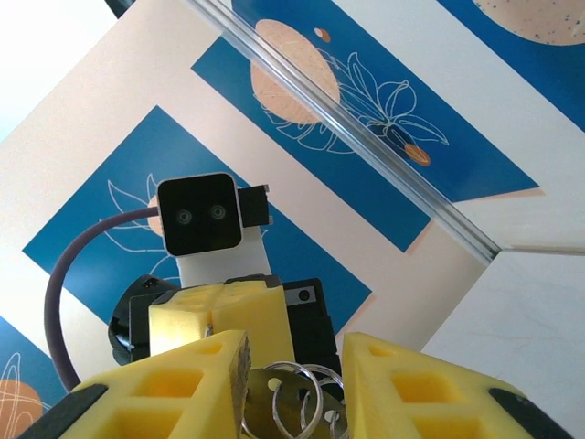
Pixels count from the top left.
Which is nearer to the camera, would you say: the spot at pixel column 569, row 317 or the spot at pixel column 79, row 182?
The spot at pixel column 569, row 317.
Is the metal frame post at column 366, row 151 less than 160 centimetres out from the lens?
Yes.
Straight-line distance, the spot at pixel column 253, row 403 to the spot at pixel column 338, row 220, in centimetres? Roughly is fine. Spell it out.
Sixty-eight centimetres.
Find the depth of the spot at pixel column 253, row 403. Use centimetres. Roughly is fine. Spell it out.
Twelve centimetres.
